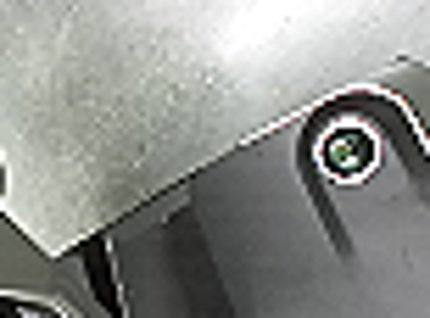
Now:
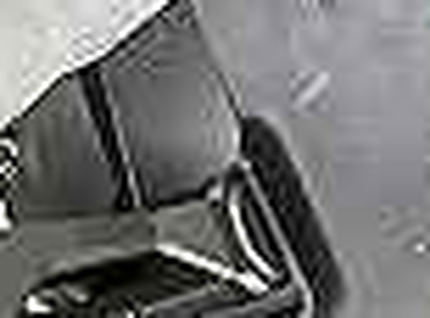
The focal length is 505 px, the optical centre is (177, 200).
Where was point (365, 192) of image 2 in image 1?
out of view
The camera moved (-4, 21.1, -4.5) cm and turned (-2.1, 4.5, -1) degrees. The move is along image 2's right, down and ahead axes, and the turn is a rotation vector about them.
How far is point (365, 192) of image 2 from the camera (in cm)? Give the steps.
Same point in image 1: out of view, so can't triangulate
Estimated depth ~ 46.3 cm
